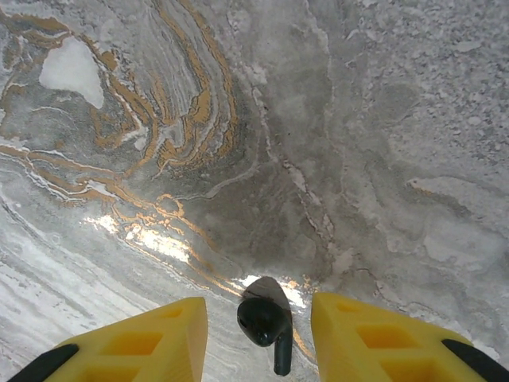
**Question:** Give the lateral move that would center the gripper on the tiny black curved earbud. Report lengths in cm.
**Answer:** right by 0.2

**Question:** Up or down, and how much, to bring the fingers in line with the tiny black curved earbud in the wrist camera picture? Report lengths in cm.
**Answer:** down by 1.0

